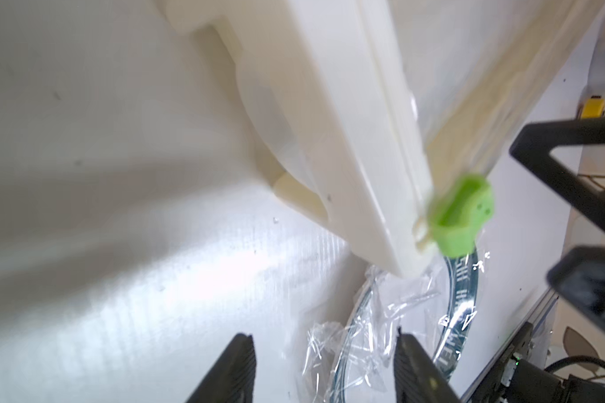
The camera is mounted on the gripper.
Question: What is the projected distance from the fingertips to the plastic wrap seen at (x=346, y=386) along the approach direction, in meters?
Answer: 0.06

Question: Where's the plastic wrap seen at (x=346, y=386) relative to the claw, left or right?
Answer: right

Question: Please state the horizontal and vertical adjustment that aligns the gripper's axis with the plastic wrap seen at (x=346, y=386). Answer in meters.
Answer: 0.01 to the right, 0.12 down

